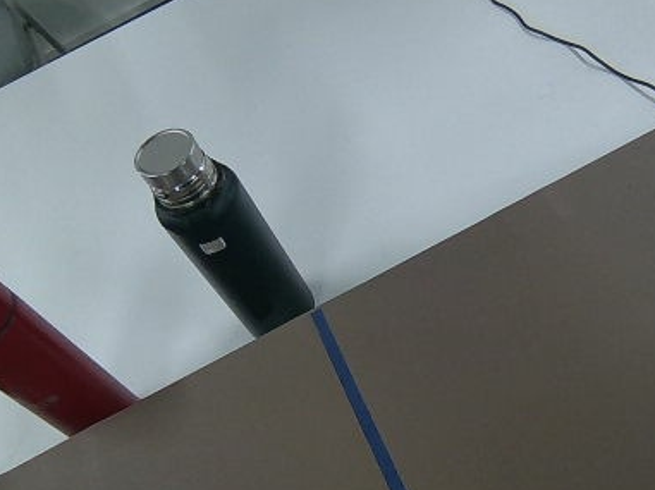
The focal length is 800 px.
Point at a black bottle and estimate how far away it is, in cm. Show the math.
Position in the image: (205, 208)
Edge pixels: (186, 252), (255, 207)
Span in the image = sqrt((255 - 186)^2 + (252 - 207)^2) = 82 px
True span: about 6.5 cm
Depth = focal length * true span / span in the image = 800 * 6.5 / 82 = 63.4 cm
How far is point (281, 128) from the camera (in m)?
0.92
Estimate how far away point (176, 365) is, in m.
0.78
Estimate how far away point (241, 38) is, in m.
1.02
